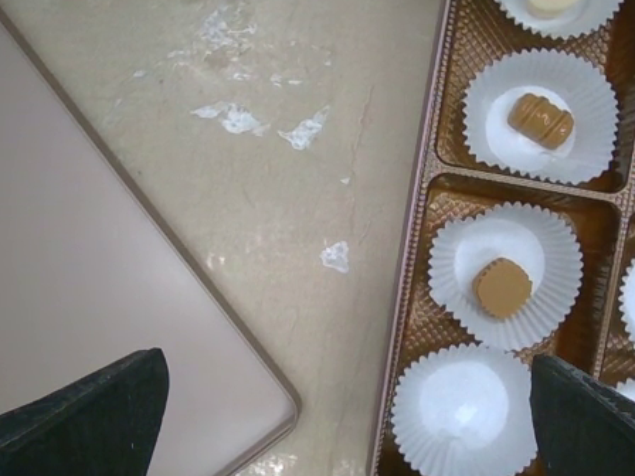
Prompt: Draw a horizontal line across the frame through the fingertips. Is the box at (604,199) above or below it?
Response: above

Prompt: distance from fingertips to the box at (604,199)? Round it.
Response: 19 centimeters

